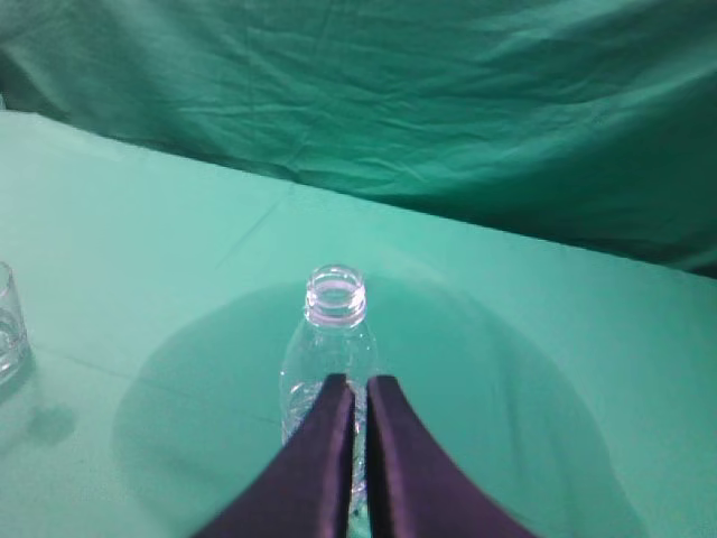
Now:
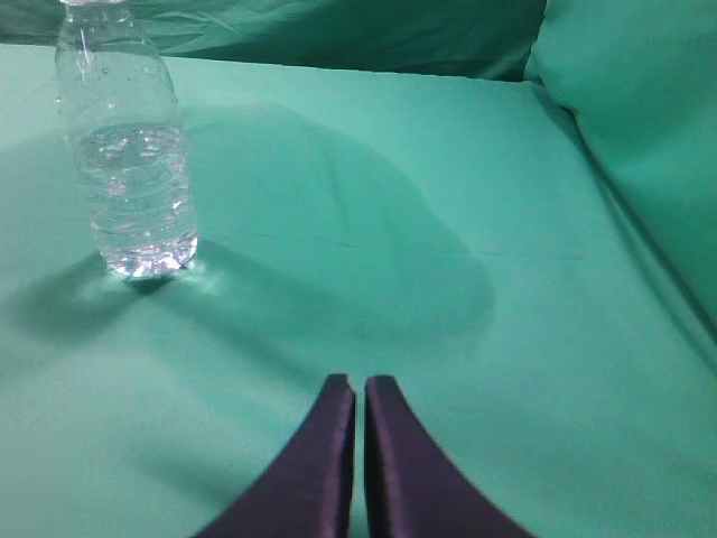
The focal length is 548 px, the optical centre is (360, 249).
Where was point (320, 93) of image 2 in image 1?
[504, 271]
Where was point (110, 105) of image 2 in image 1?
hidden
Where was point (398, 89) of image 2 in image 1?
[588, 276]
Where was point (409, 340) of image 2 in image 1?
out of view
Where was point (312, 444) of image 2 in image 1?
on the gripper
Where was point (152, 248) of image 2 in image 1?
hidden
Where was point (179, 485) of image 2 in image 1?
out of view
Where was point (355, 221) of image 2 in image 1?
[533, 475]
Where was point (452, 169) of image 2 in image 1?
[645, 415]
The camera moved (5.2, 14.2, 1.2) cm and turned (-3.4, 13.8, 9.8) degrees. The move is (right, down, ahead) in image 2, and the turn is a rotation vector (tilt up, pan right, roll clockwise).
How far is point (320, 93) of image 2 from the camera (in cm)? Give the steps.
Match in image 1: (504, 271)
Lens distortion: small
With the camera's turn undone = (504, 271) rotated by (3.4, -13.8, -9.8) degrees = (368, 225)
Shift in y = 225 - 93 = 132 px
Pixels from centre = 225 - 249 = -24 px
Depth = (focal length * move down - pixels from centre * move ahead) / shift = (548 * 14.2 - (-24) * 1.2) / 132 = (7781.6 - (-28.8)) / 132 = 7810.4 / 132 = 59.2 cm
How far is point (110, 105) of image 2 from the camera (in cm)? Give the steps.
Match in image 1: hidden, so can't triangulate
Depth by eye ~ 27.9 cm
